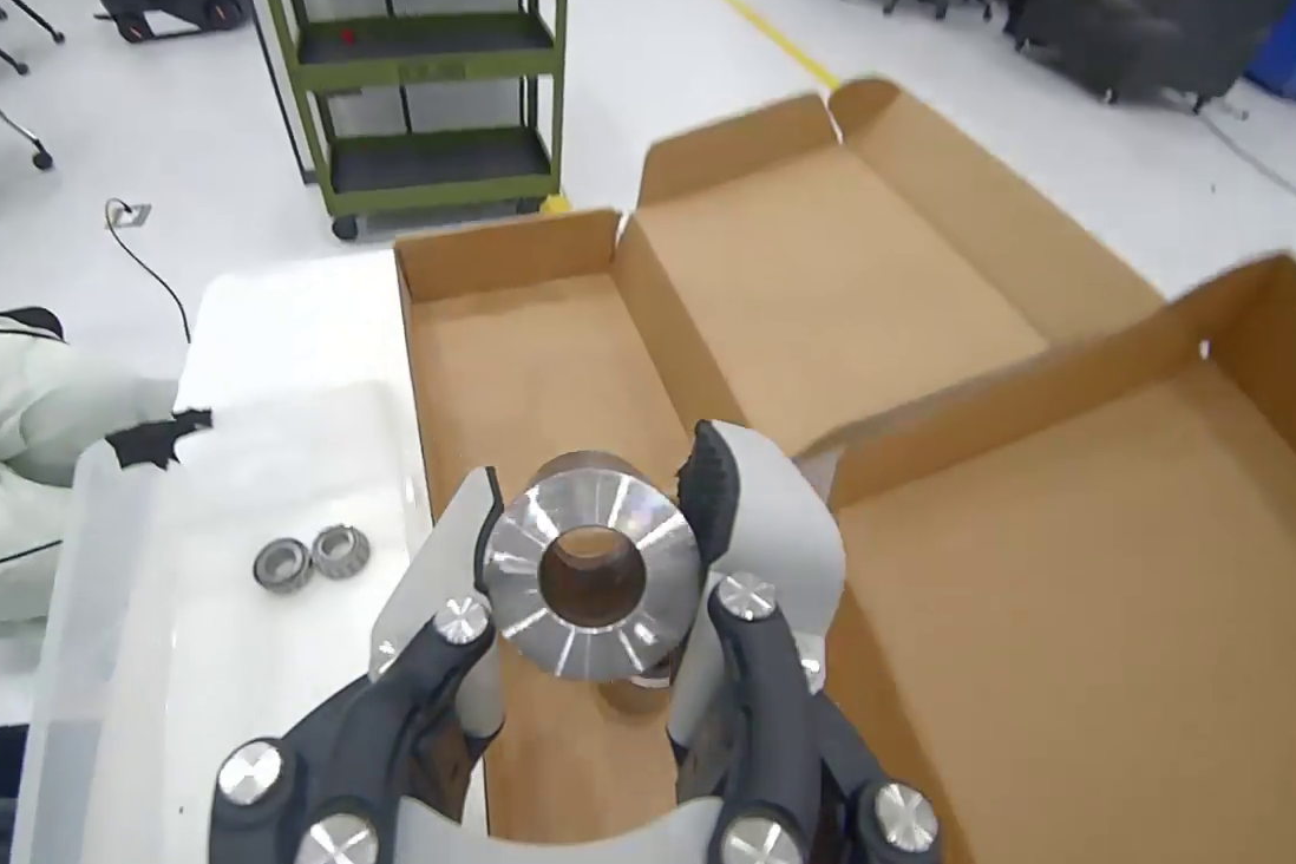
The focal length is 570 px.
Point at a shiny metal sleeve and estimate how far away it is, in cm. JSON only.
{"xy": [642, 535], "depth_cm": 10.6}
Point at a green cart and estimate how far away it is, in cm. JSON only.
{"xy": [431, 47], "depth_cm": 130.4}
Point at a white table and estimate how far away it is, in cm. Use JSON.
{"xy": [289, 322], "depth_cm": 54.0}
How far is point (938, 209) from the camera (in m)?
0.418
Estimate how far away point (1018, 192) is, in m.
0.377
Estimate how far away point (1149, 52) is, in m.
2.074
